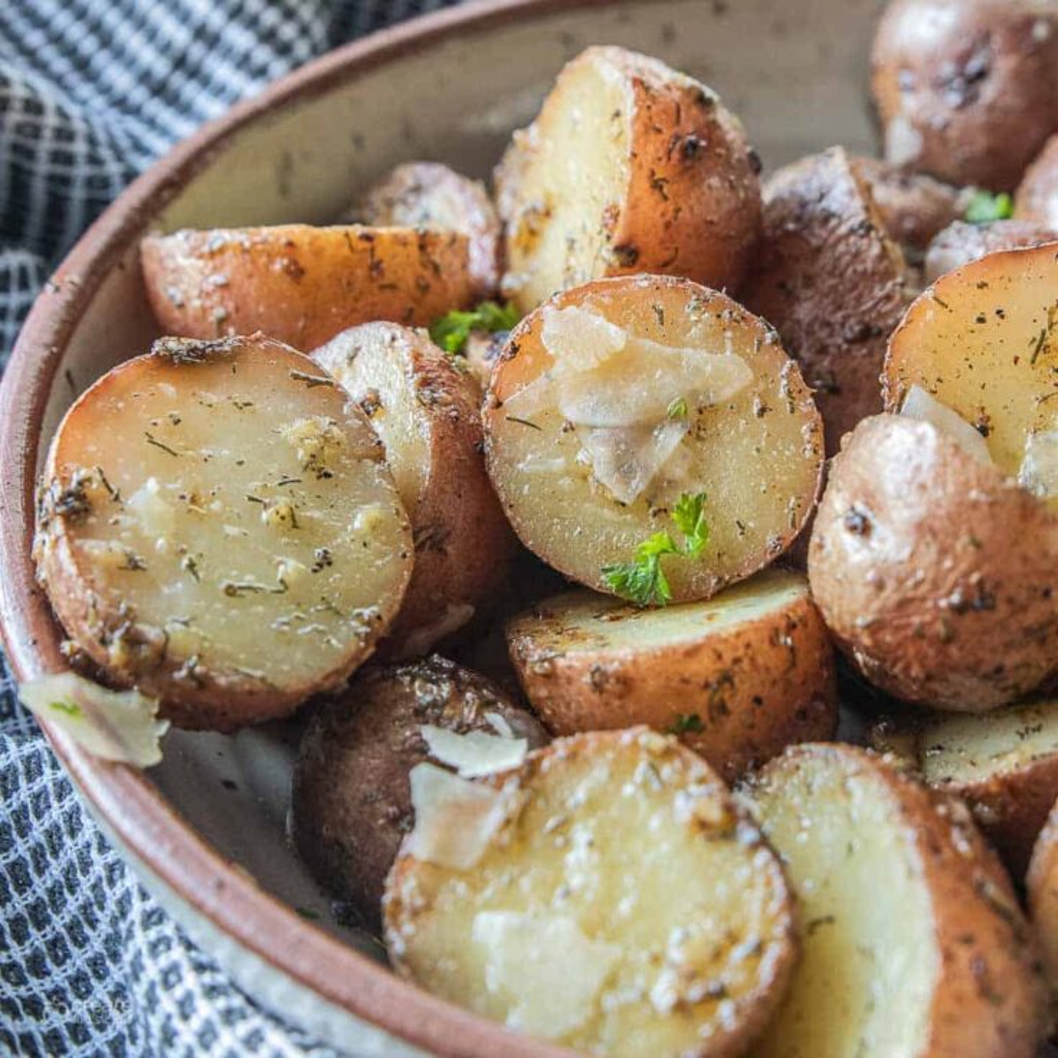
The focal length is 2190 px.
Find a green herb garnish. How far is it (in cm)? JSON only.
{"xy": [651, 553], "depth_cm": 27.9}
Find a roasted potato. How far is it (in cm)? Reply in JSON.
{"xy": [222, 529], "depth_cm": 26.8}
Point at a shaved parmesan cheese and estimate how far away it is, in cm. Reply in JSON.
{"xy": [543, 969], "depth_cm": 24.5}
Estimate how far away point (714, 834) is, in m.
0.250
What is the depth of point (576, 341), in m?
0.281
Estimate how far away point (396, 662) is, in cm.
28.6
